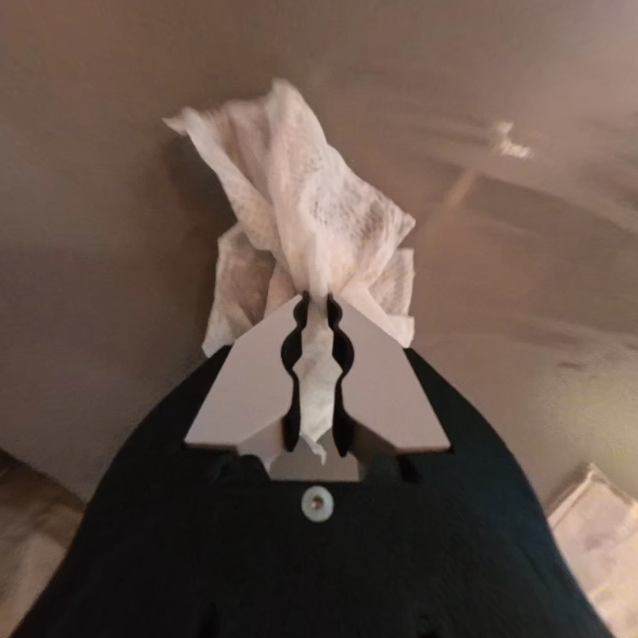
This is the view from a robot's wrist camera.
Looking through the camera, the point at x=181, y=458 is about 2.4 inches away.
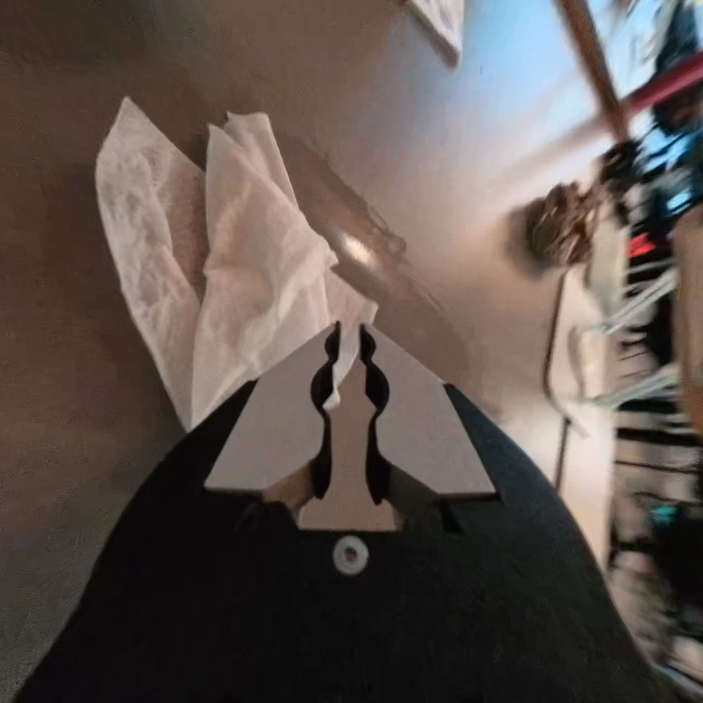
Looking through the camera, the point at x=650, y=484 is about 109.2 inches away.
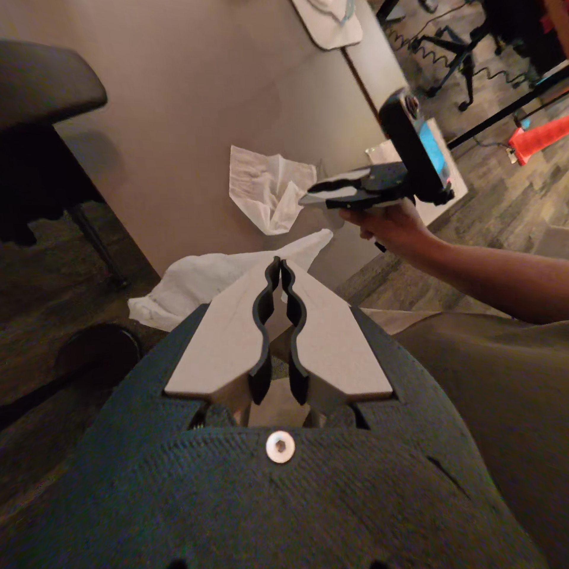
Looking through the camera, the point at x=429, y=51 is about 76.7 inches away.
